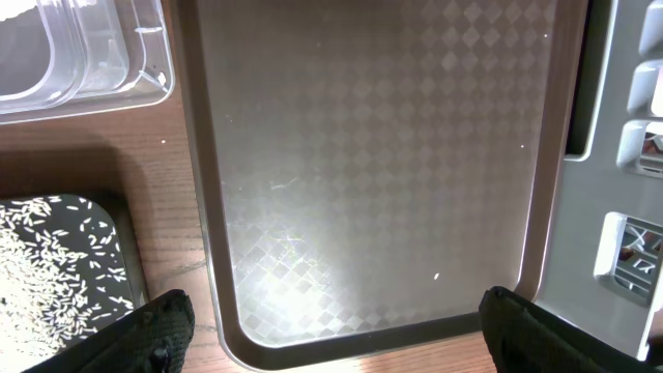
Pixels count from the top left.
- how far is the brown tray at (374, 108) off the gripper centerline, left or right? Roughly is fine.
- right by 31 millimetres
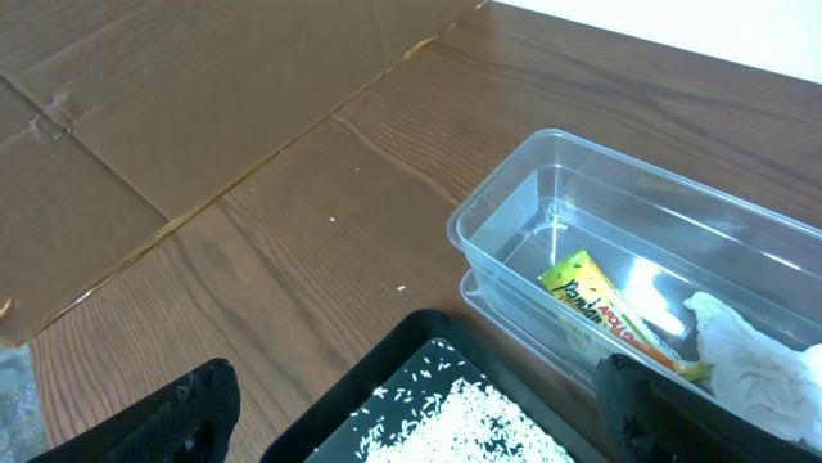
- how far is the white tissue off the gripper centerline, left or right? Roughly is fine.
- right by 227 millimetres
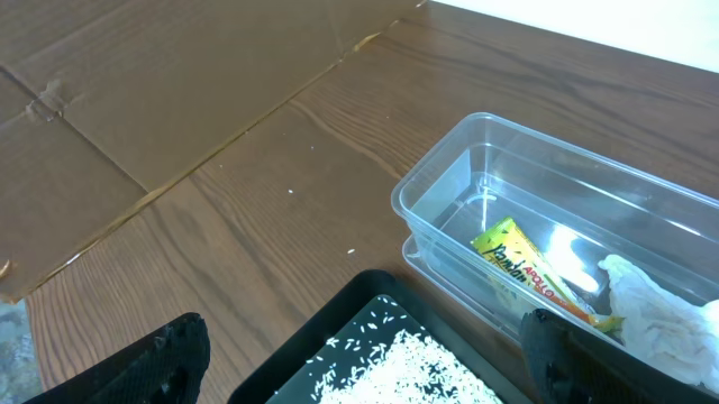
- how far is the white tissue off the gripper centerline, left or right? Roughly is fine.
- right by 228 millimetres
